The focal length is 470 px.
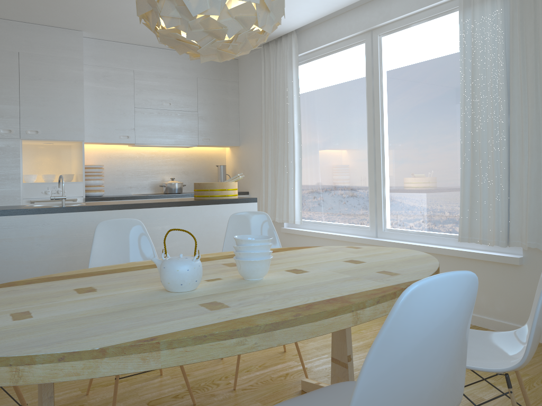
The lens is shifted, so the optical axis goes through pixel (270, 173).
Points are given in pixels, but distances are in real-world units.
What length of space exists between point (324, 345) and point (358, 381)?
2.28 metres

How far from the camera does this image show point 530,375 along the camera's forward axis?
2564mm

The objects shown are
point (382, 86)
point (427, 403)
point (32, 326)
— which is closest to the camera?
point (427, 403)

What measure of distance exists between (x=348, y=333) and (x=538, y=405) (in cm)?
100

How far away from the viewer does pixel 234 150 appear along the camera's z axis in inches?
249

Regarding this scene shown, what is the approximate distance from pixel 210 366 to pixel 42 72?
3467 mm

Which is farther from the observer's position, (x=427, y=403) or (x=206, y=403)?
(x=206, y=403)

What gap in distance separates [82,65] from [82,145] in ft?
2.74

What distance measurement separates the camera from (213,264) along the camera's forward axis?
6.93 feet

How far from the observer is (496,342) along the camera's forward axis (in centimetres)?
180

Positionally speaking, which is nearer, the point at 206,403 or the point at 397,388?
the point at 397,388

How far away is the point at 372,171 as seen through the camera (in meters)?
4.34

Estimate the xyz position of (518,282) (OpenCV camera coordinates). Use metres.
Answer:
(1.68, 0.74, 3.17)

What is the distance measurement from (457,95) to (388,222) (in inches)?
49.7

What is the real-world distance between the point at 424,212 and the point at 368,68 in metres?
1.43

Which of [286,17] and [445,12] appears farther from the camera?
[286,17]

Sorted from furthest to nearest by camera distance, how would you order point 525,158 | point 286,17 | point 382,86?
point 286,17 → point 382,86 → point 525,158

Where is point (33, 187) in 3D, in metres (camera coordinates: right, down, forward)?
(-2.35, 0.14, 4.64)

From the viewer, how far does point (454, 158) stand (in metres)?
3.66

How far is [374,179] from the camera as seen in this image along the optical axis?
432 cm

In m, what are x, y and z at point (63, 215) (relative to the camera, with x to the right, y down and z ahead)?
(-1.37, 0.28, 3.10)

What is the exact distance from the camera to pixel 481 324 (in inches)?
133

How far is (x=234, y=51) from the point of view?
6.05ft
